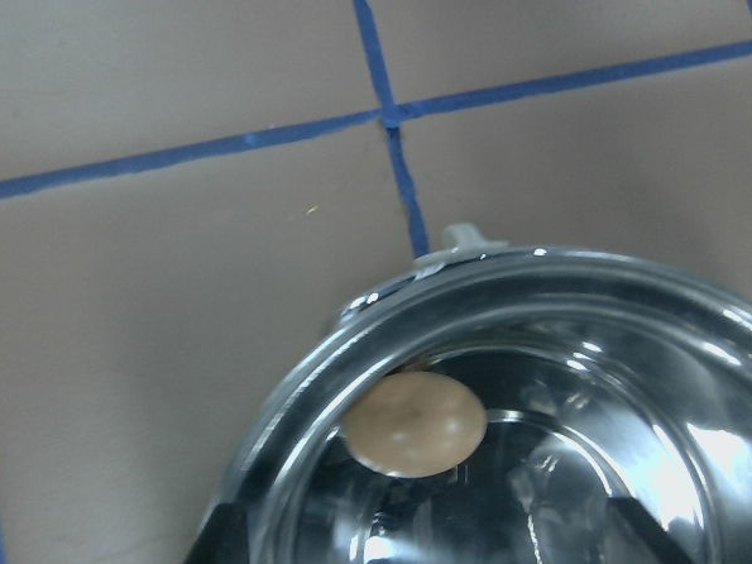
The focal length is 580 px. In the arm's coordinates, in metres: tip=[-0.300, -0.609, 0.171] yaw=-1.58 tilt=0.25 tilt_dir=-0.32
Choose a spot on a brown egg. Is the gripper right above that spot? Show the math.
Brown egg: at (418, 423)
Going straight down, the gripper lands at: (388, 465)
Offset right in the image ≈ 0.013 m
Offset up in the image ≈ 0.018 m
Image right, in the arm's axes = (cos(yaw), sin(yaw)) = (cos(-1.58), sin(-1.58)) = (-0.009, -1.000)
Image up, in the arm's axes = (-sin(yaw), cos(yaw)) = (1.000, -0.009)
Move = offset right · image right + offset up · image up = 0.013 · (-0.009, -1.000) + 0.018 · (1.000, -0.009) = (0.018, -0.013) m
New position = tip + move = (-0.300, -0.609) + (0.018, -0.013) = (-0.282, -0.622) m
Length of the move = √(0.018² + (-0.013)²) = 0.022 m
Lined up (within 0.02 m)? 0.022 ≥ 0.02, so no
